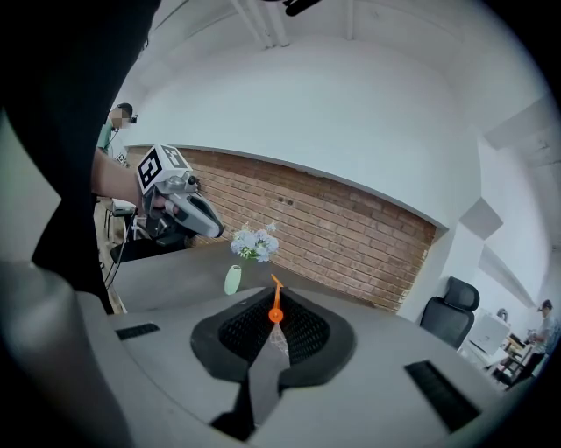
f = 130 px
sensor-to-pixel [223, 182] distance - 102.6 cm.
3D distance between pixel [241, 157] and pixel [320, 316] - 112.6 cm.
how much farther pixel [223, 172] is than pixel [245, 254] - 63.9 cm.
